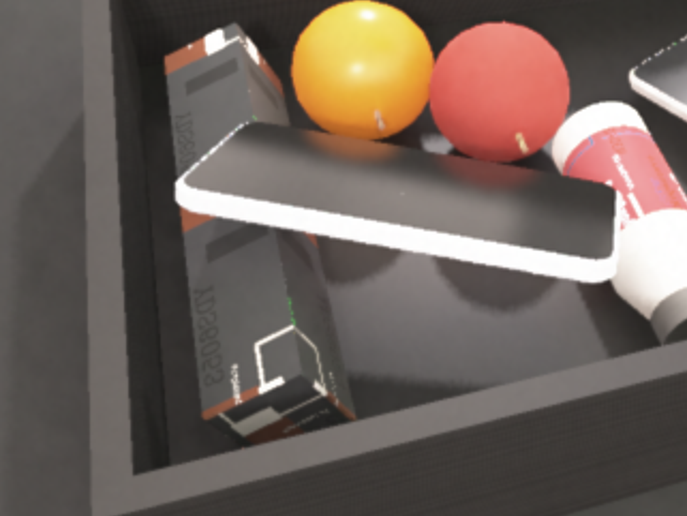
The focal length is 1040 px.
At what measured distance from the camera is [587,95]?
51.3cm

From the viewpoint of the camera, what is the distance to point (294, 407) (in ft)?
1.215

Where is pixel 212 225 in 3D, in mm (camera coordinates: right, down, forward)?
(-48, -13, 415)

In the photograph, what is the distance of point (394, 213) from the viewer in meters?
0.362

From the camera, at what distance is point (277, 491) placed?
1.038ft

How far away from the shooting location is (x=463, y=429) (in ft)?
1.029

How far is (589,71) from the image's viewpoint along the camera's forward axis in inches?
20.69

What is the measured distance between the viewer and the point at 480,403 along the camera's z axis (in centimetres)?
31.8

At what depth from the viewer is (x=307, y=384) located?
0.362m

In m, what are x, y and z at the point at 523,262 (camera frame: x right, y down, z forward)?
(0.060, 0.002, 0.345)

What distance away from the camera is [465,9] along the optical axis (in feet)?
1.822
